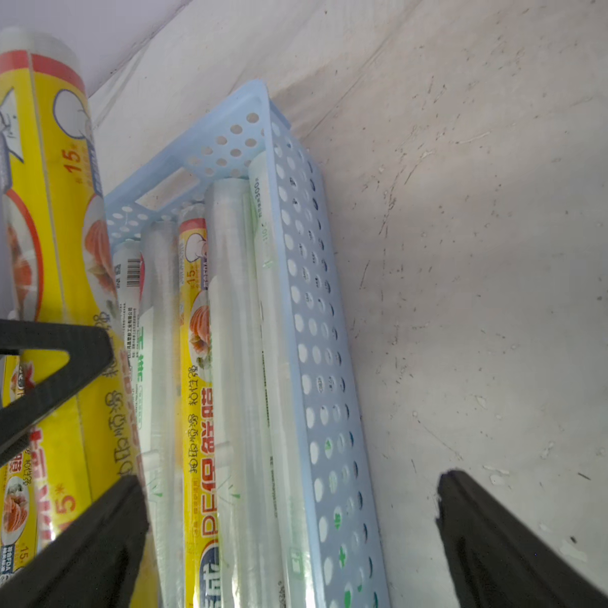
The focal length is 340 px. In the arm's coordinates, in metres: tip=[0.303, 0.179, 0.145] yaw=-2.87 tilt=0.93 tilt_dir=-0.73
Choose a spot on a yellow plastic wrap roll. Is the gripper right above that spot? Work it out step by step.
Yellow plastic wrap roll: pixel (83, 442)
Spot straight below the gripper: (422, 446)
Gap right in the image ≈ -0.103 m
Gap up in the image ≈ 0.007 m
Image right, in the arm's axes = (cos(yaw), sin(yaw)) = (cos(-2.87), sin(-2.87)) = (-0.963, -0.268)
Image up, in the arm's axes = (-sin(yaw), cos(yaw)) = (0.268, -0.963)
Move = gap right · image right + gap up · image up = -0.103 · (-0.963, -0.268) + 0.007 · (0.268, -0.963) = (0.101, 0.021) m
Target = tip + move = (0.303, 0.179) + (0.101, 0.021) = (0.404, 0.200) m
Length of the move = √(0.101² + 0.021²) = 0.103 m
Lined up (within 0.02 m)? 0.103 ≥ 0.02, so no
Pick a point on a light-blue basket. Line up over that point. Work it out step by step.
Light-blue basket: pixel (245, 127)
Spot straight below the gripper: (422, 446)
Gap right in the image ≈ -0.080 m
Gap up in the image ≈ 0.195 m
Image right, in the arm's axes = (cos(yaw), sin(yaw)) = (cos(-2.87), sin(-2.87)) = (-0.963, -0.268)
Image up, in the arm's axes = (-sin(yaw), cos(yaw)) = (0.268, -0.963)
Move = gap right · image right + gap up · image up = -0.080 · (-0.963, -0.268) + 0.195 · (0.268, -0.963) = (0.129, -0.166) m
Target = tip + move = (0.303, 0.179) + (0.129, -0.166) = (0.432, 0.013) m
Length of the move = √(0.129² + (-0.166)²) = 0.210 m
Lined up before moving (within 0.02 m)? 0.210 ≥ 0.02, so no
